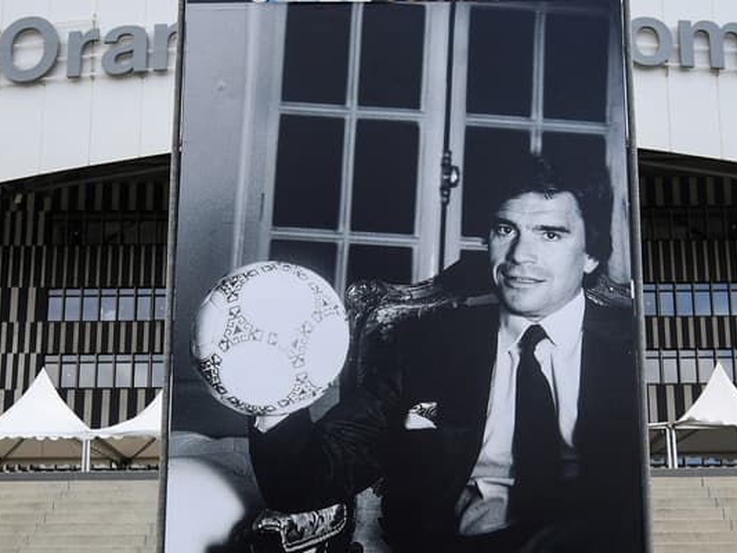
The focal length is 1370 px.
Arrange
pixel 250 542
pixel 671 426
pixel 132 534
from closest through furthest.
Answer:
pixel 250 542
pixel 132 534
pixel 671 426

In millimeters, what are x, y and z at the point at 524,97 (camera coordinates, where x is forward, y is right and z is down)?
(8505, 974, -1116)

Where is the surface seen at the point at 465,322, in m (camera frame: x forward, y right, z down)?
(8.31, 0.59, 0.28)

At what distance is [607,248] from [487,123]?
1076 millimetres

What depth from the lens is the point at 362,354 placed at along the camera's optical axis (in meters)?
8.29

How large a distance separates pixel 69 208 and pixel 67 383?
14.5 feet

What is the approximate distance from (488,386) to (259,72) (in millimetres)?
2393

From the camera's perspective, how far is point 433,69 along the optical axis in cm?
845

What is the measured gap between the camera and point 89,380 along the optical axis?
3329 centimetres

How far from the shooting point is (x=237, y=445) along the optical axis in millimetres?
8247

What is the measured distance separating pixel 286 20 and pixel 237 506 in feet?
9.85

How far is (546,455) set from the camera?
8229 mm

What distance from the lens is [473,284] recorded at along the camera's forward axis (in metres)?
8.33

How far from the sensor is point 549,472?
27.0ft

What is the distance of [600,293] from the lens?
8413mm

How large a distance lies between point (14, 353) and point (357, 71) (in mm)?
26617

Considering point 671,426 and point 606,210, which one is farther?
point 671,426

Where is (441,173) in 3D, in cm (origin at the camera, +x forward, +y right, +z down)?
(840, 45, -63)

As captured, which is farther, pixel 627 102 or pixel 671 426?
pixel 671 426

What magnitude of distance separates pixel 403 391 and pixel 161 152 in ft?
71.3

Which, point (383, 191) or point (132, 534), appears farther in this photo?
point (132, 534)

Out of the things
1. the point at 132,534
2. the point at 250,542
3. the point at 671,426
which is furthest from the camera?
the point at 671,426

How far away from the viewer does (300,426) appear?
27.1 ft
